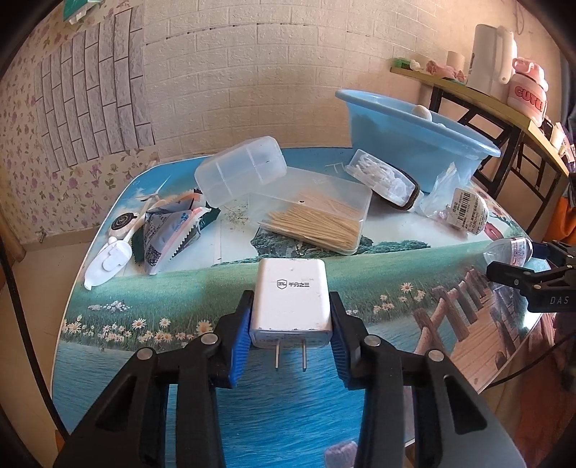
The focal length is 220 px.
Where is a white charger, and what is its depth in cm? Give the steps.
Pixel: (291, 309)
Endpoints: (251, 313), (330, 315)
Size in pixels = √((330 − 251)² + (315 − 313)²) = 79 px
Real size ≈ 3.7 cm
Depth = focal length × real size ÷ size in pixels = 220 × 3.7 ÷ 79 = 10.3 cm
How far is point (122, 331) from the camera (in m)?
0.105
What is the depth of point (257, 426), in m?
0.077
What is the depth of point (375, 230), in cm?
18.1
